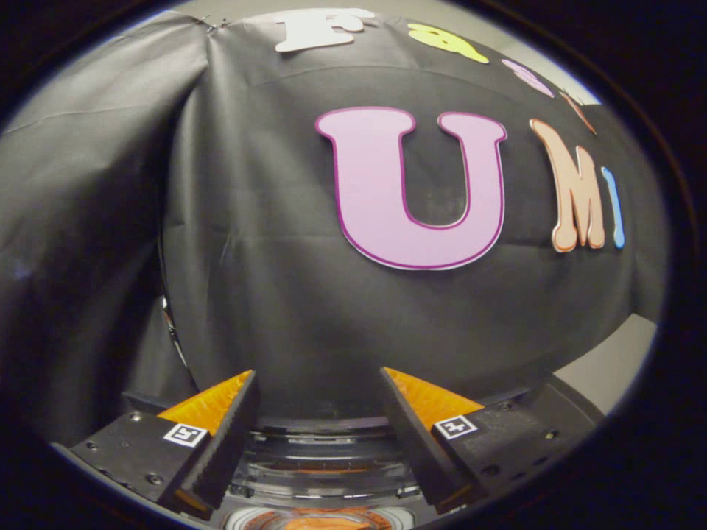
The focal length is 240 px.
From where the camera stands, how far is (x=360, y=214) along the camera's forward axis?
356 mm

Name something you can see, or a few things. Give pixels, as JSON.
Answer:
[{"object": "lighter wall strip", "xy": [609, 364]}]

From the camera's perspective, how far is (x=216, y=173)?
32.2 cm

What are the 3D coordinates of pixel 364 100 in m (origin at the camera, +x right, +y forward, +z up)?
(0.031, 0.318, 0.320)

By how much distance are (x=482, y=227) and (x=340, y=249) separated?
23.8 cm

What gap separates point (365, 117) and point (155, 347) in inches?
21.76

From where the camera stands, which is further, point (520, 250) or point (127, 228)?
point (520, 250)

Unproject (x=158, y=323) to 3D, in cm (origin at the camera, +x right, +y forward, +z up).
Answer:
(-31.2, 28.7, -10.8)

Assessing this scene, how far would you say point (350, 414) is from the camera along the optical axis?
1.272ft

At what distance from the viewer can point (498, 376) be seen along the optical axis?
0.393 meters

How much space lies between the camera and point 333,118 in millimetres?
325

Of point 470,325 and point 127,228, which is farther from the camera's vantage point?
point 470,325

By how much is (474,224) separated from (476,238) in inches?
1.02

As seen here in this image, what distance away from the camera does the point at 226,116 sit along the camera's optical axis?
304 millimetres

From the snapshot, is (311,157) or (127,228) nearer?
(127,228)

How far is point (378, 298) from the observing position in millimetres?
373

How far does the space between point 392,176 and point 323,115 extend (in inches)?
6.57

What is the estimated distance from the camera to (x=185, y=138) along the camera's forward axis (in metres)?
0.275
